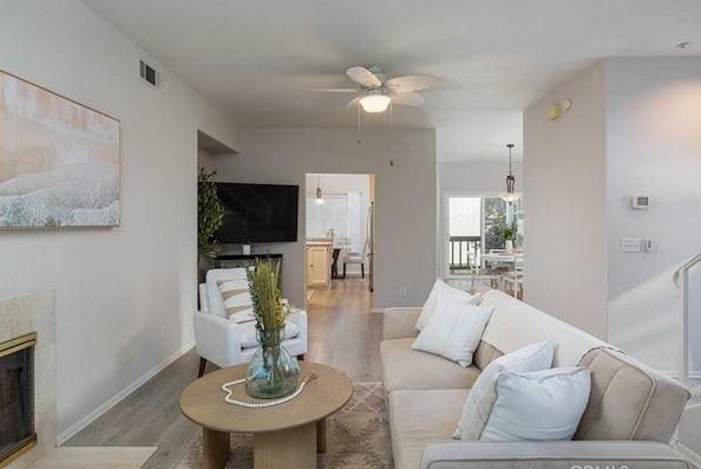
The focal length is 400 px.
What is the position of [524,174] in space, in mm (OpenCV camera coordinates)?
(2201, -763, 5096)

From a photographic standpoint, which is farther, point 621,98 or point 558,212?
point 558,212

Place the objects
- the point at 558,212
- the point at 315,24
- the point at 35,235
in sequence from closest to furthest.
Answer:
the point at 35,235, the point at 315,24, the point at 558,212

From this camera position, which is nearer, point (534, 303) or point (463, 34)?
point (463, 34)

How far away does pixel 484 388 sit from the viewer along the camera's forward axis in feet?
4.75

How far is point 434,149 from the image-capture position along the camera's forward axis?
5.98 m

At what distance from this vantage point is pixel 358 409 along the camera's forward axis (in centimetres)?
275

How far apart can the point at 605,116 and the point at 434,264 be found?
3092 mm

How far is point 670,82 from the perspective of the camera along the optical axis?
11.2ft

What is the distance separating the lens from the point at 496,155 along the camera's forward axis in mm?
8449

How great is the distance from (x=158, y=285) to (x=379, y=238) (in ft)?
10.9

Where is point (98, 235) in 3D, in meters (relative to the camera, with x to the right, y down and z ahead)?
(-1.69, 0.01, 2.68)

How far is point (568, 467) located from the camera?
3.86 feet

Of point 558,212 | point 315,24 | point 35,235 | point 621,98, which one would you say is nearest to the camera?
point 35,235

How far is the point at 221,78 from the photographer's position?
12.8 ft

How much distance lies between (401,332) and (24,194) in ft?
8.15

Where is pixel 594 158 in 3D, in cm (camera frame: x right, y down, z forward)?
(219, -68, 363)

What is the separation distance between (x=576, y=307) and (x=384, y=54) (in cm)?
293

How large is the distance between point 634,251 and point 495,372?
107 inches

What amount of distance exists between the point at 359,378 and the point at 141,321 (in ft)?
6.00

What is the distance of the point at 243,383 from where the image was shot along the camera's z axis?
2158 millimetres

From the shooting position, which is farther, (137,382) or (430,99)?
(430,99)

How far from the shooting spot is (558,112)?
4189 millimetres
